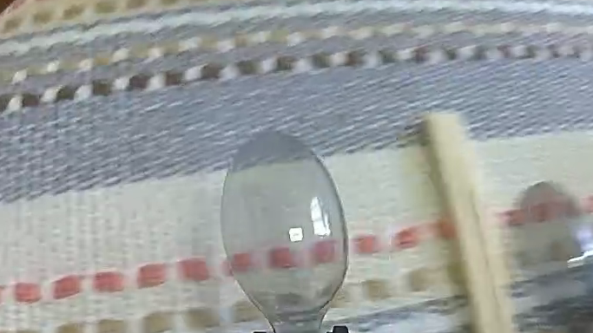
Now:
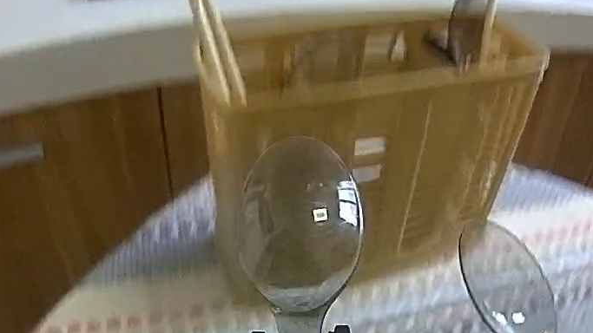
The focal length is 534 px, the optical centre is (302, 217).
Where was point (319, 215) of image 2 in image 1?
moved
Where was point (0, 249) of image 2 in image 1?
out of view
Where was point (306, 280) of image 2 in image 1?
moved
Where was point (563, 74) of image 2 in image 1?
out of view
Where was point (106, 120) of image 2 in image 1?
out of view
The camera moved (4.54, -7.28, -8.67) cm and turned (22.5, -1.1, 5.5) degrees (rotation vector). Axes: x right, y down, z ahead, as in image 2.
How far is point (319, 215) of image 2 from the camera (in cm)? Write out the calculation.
Same point in image 1: it moved, so can't triangulate
Depth by eye ≈ 13.2 cm
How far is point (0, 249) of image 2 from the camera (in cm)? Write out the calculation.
Same point in image 1: out of view, so can't triangulate
Depth by eye ≈ 45.2 cm
